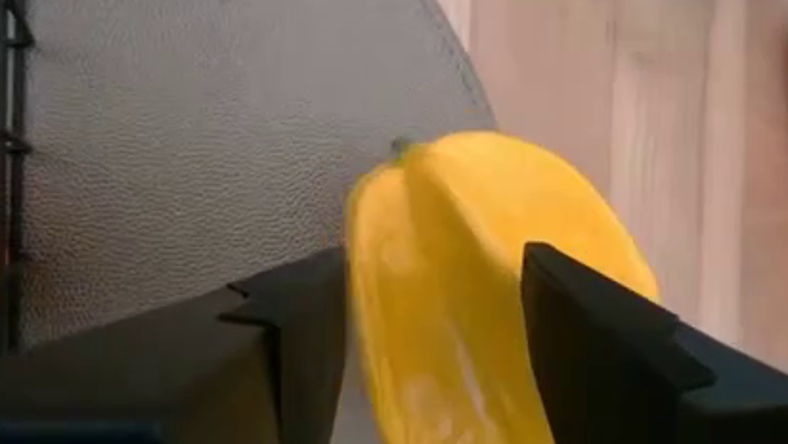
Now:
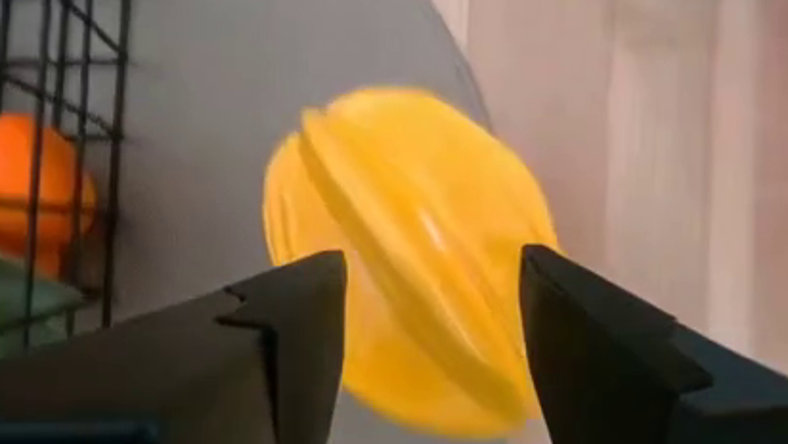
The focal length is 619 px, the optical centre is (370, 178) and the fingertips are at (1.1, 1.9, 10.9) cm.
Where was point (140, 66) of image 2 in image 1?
[46, 51]
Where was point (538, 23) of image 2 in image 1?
[543, 31]
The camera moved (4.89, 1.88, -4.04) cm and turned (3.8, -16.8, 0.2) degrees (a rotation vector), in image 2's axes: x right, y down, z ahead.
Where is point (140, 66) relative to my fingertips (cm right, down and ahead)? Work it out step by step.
Match in image 1: (46, 51)
Lens distortion: small
With the camera's turn undone = (46, 51) rotated by (-3.8, 16.8, -0.2) degrees = (253, 104)
Parallax in x = 253 - 140 = 113 px
Pixels from centre = 253 - 370 = -117 px
Depth = (focal length * move right - pixels from centre * move ahead) / parallax = (619 * 4.89 - (-117) * (-4.04)) / 113 = (3026.91 - 472.68) / 113 = 2554.23 / 113 = 22.6 cm
Right of the camera = (x - centre x) * depth / focal length = (140 - 370) * 22.6 / 619 = -8.4 cm
Down from the camera = (y - centre y) * depth / focal length = (66 - 178) * 22.6 / 619 = -4.1 cm
Offset = (right, down, depth) - fingertips = (-8.4, -4.1, 22.6) - (1.1, 1.9, 10.9) = (-9.5, -6.0, 11.7) cm
Between the fingers? no
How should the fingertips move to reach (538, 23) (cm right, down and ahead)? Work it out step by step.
Match in image 1: (543, 31)
Lens distortion: small
With the camera's turn undone = (543, 31) rotated by (-3.8, 16.8, -0.2) degrees = (758, 56)
Parallax in x = 758 - 538 = 220 px
Pixels from centre = 758 - 370 = 388 px
Depth = (focal length * move right - pixels from centre * move ahead) / parallax = (619 * 4.89 - 388 * (-4.04)) / 220 = (3026.91 - (-1567.52)) / 220 = 4594.43 / 220 = 20.9 cm
Right of the camera = (x - centre x) * depth / focal length = (538 - 370) * 20.9 / 619 = 5.7 cm
Down from the camera = (y - centre y) * depth / focal length = (23 - 178) * 20.9 / 619 = -5.2 cm
Offset = (right, down, depth) - fingertips = (5.7, -5.2, 20.9) - (1.1, 1.9, 10.9) = (4.6, -7.1, 10.0) cm
Between the fingers? no
